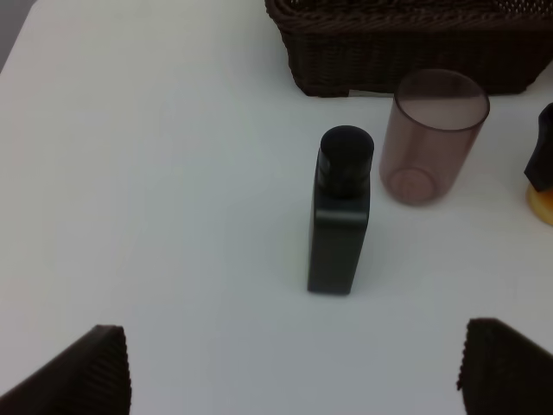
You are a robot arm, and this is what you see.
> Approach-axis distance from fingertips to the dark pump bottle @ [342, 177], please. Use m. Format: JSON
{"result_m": 0.182}
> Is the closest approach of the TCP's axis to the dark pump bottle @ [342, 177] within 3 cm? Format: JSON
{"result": false}
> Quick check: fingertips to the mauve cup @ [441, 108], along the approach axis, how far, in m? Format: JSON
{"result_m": 0.295}
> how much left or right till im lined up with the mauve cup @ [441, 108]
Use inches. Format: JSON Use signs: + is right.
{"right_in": 4.7}
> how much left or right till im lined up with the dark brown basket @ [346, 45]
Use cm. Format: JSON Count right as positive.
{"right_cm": 5.5}
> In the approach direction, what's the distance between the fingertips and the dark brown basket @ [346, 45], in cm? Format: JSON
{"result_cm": 36.2}
